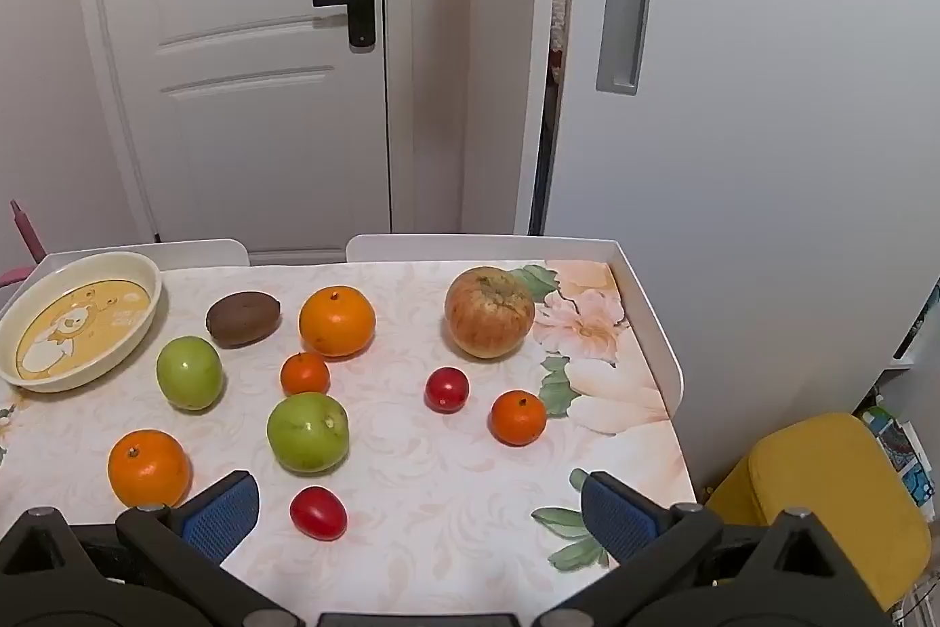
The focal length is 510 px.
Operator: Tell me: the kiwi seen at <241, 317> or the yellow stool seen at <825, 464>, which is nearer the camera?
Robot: the kiwi
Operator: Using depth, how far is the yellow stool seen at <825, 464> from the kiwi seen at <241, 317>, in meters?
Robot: 0.952 m
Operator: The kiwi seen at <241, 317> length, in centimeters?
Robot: 6.6 cm
